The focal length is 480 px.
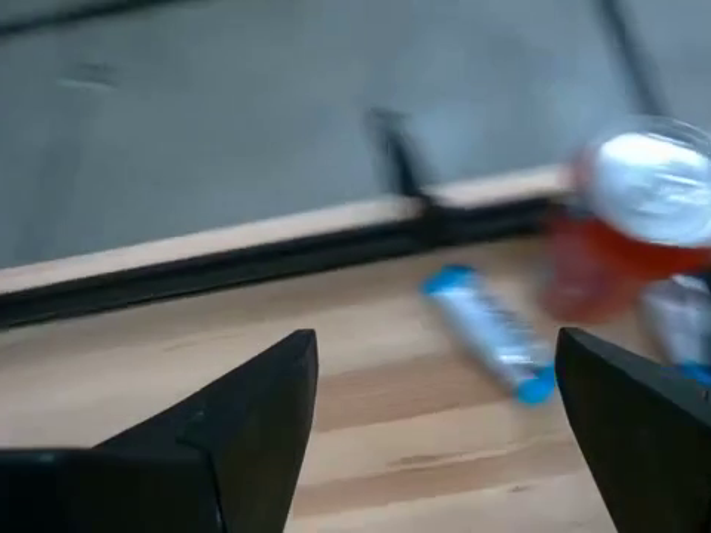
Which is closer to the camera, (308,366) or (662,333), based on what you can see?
(308,366)

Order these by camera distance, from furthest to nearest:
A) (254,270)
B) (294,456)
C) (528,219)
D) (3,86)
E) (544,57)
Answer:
(3,86) > (544,57) > (254,270) > (528,219) > (294,456)

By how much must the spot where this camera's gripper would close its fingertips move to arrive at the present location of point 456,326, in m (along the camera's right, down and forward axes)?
(0.042, 0.018, 0.182)

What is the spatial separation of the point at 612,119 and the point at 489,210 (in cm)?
119.4

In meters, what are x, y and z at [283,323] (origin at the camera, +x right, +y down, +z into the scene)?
(-0.045, 0.036, 0.310)

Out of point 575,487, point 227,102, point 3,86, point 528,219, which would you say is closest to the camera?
point 575,487

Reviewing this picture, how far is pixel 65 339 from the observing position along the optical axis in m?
0.333

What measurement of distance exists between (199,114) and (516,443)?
4.722 feet

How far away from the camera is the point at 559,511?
0.249 m

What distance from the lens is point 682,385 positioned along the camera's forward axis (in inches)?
2.83

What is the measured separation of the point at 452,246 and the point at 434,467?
132 millimetres

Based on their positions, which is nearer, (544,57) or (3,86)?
(544,57)

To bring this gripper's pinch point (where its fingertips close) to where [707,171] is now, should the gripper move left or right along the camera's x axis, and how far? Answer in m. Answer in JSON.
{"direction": "right", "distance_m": 0.115}

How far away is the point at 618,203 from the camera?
176mm

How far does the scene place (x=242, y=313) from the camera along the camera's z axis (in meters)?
0.317

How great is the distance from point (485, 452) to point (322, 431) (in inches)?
3.74

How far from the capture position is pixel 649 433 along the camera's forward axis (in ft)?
0.227

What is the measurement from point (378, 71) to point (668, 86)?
2.675ft

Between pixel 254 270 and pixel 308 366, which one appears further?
pixel 254 270

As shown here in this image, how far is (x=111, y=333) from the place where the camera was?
0.329 meters

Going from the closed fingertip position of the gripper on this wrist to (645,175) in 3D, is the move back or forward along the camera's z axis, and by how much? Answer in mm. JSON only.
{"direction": "forward", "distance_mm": 69}

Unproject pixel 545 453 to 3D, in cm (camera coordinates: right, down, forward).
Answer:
(10.7, 10.5, 25.9)

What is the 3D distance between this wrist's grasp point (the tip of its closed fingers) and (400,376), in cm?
18.6

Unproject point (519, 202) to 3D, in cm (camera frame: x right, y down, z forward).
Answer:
(10.1, -4.0, 28.9)

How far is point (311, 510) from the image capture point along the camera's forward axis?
273 mm

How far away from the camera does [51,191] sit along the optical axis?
4.836 ft

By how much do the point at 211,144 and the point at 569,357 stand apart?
4.796 ft
